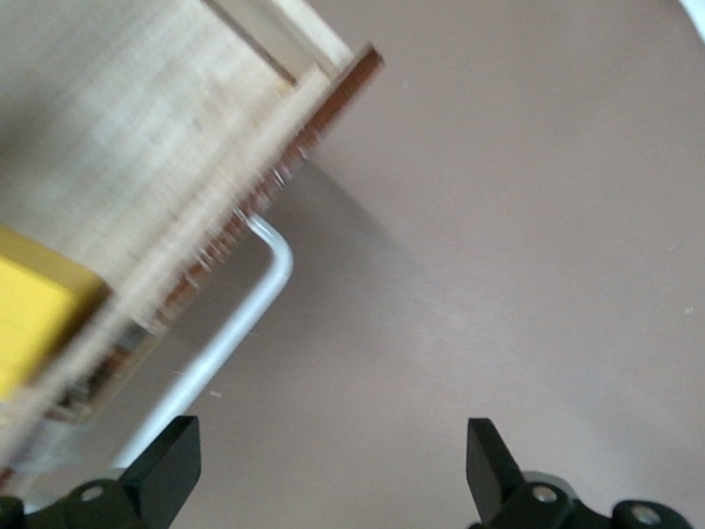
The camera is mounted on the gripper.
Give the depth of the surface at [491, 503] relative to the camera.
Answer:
11.8 cm
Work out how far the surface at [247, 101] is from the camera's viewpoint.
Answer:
23.2 cm
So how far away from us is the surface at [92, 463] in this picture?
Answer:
33.9 cm
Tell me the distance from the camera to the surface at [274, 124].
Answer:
19.9 cm
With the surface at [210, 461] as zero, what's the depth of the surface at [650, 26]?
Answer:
7.6 cm
